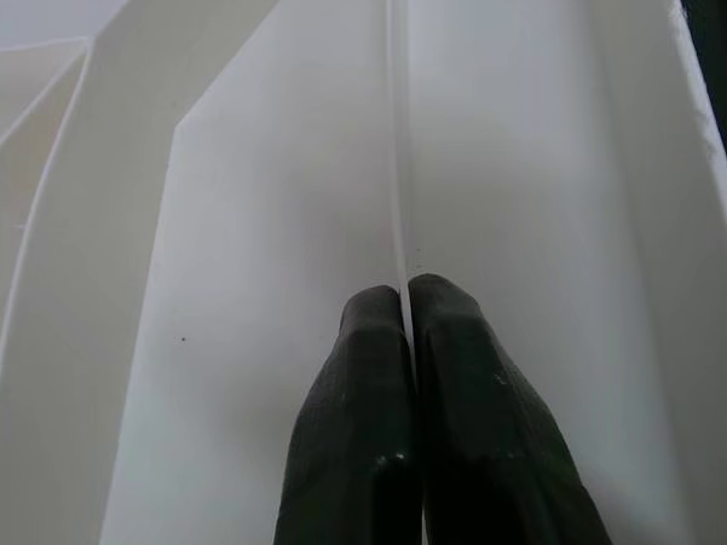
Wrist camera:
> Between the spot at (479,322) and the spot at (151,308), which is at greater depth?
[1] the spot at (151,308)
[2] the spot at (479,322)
[1] the spot at (151,308)
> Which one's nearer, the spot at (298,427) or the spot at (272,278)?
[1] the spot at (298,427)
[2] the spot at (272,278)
[1] the spot at (298,427)
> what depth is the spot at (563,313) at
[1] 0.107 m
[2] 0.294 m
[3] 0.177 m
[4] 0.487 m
[1] 0.107 m
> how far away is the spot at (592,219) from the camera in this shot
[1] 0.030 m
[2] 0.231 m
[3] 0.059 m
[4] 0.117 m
[4] 0.117 m
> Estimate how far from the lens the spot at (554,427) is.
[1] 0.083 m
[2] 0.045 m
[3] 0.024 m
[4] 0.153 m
[1] 0.083 m
